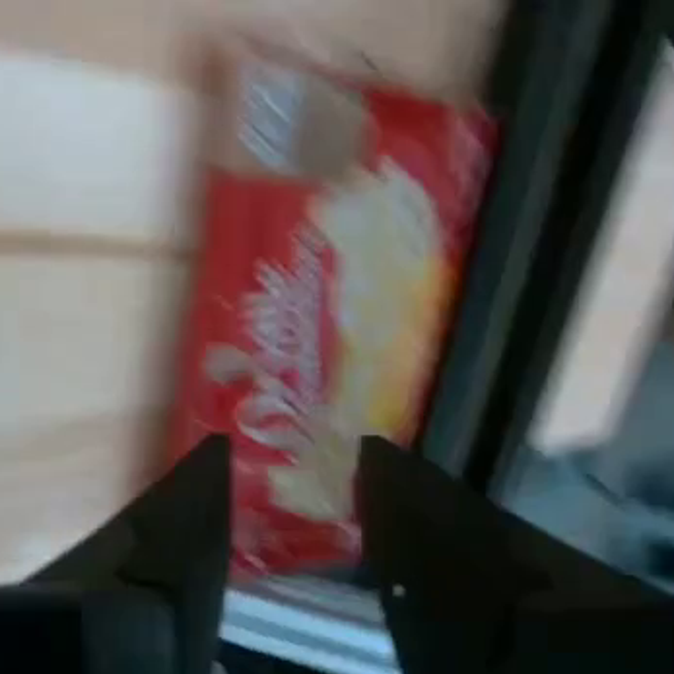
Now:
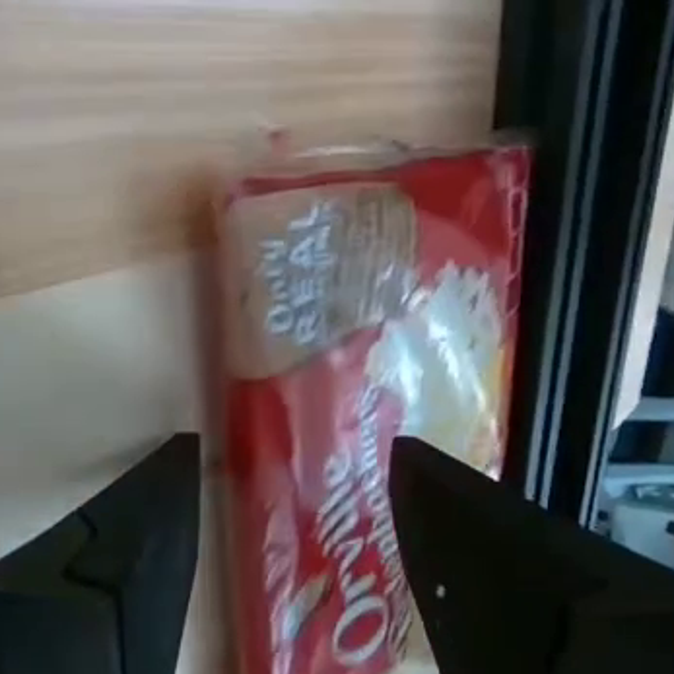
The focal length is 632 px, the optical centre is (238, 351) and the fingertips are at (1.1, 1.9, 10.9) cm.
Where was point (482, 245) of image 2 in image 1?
[432, 168]
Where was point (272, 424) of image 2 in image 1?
[228, 205]
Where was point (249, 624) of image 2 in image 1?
[190, 345]
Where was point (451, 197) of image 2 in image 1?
[408, 120]
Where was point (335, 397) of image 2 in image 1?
[278, 214]
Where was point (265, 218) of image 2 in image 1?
[256, 69]
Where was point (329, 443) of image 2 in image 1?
[268, 246]
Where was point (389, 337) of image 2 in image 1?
[328, 194]
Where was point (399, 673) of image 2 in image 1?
[292, 474]
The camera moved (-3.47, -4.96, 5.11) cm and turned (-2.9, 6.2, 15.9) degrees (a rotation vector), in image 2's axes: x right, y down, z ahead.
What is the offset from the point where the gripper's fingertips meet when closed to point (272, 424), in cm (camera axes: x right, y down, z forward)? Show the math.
Match in image 1: (228, 205)
Lens distortion: small
With the camera's turn undone = (228, 205) rotated by (2.9, -6.2, -15.9) degrees = (114, 188)
Parallax in y = 188 - 424 = -236 px
Pixels from centre = 188 - 351 = -163 px
Depth = (focal length · move down - pixels from centre · move ahead) / parallax = (632 · (-4.96) - (-163) · 5.11) / (-236) = (-3134.72 - (-832.93)) / (-236) = -2301.79 / (-236) = 9.8 cm
Right of the camera = (x - centre x) · depth / focal length = (272 - 238) · 9.8 / 632 = 0.5 cm
Down from the camera = (y - centre y) · depth / focal length = (424 - 351) · 9.8 / 632 = 1.1 cm
Offset = (right, down, depth) - fingertips = (0.5, 1.1, 9.8) - (1.1, 1.9, 10.9) = (-0.6, -0.8, -1.1) cm
Is that point where the fingertips would close? maybe
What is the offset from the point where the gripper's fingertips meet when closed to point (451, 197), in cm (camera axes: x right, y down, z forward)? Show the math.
Match in image 1: (408, 120)
Lens distortion: small
With the camera's turn undone = (408, 120) rotated by (2.9, -6.2, -15.9) degrees = (266, 59)
Parallax in x = 266 - 451 = -185 px
Pixels from centre = 266 - 238 = 28 px
Depth = (focal length · move right - pixels from centre · move ahead) / parallax = (632 · (-3.47) - 28 · 5.11) / (-185) = (-2193.04 - 143.08) / (-185) = -2336.12 / (-185) = 12.6 cm
Right of the camera = (x - centre x) · depth / focal length = (451 - 238) · 12.6 / 632 = 4.2 cm
Down from the camera = (y - centre y) · depth / focal length = (197 - 351) · 12.6 / 632 = -3.1 cm
Offset = (right, down, depth) - fingertips = (4.2, -3.1, 12.6) - (1.1, 1.9, 10.9) = (3.1, -5.0, 1.7) cm
Is that point where the fingertips would close? no
